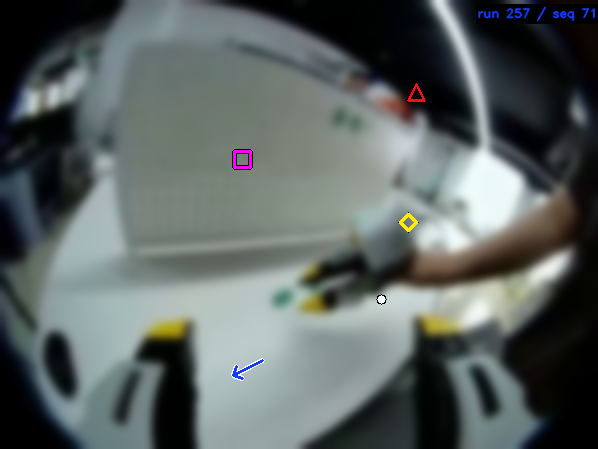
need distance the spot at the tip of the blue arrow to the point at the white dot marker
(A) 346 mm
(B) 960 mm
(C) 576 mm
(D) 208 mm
A
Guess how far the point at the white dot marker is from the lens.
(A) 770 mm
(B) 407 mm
B
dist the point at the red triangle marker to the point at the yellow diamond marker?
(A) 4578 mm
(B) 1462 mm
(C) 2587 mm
A
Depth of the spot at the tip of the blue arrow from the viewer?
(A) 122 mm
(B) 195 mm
B
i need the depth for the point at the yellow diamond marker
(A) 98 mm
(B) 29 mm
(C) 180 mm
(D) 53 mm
C
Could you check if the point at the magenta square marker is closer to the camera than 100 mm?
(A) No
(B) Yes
A
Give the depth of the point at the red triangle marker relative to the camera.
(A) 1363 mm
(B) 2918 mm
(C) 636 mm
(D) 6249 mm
B
